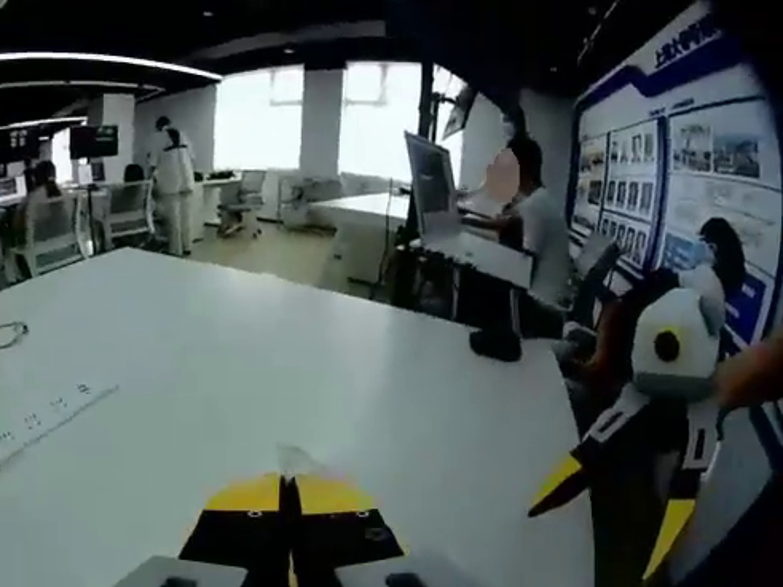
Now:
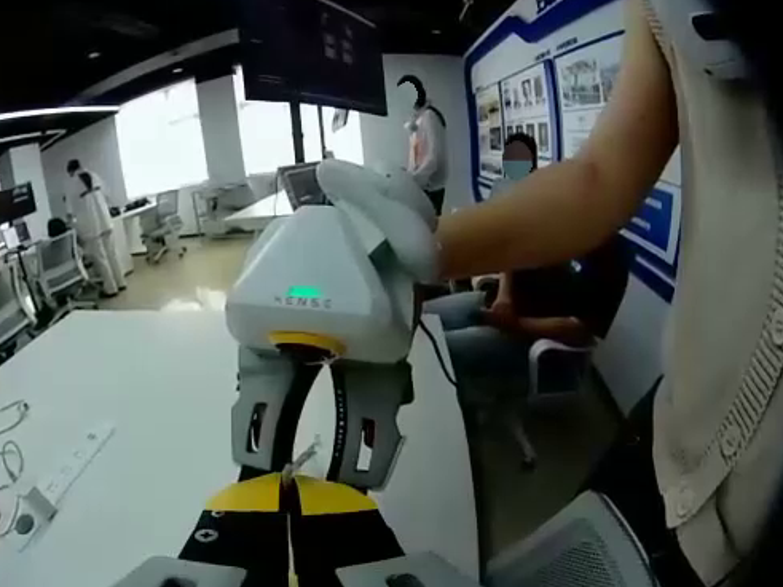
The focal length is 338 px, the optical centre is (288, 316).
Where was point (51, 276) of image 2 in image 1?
[116, 221]
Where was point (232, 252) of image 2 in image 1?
[306, 245]
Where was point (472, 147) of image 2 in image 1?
[568, 197]
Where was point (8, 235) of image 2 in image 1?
[83, 171]
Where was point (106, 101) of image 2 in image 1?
[211, 67]
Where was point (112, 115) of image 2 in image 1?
[214, 84]
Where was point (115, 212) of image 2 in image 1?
[198, 177]
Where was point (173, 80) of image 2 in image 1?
[282, 62]
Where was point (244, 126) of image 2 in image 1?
[345, 125]
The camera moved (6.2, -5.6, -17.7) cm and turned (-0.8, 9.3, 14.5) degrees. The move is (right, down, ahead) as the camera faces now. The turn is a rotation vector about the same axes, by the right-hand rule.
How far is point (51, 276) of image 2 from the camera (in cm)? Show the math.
Same point in image 1: (116, 221)
Lens distortion: too large to triangulate
Depth ≈ 256.7 cm
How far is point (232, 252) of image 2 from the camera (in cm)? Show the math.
Same point in image 1: (306, 245)
Lens distortion: small
Without the rotation = (306, 245) rotated by (0.8, -9.3, -14.5) degrees = (232, 244)
Parallax in y = 244 - 252 = -8 px, too small to triangulate
Depth ≈ 425.2 cm
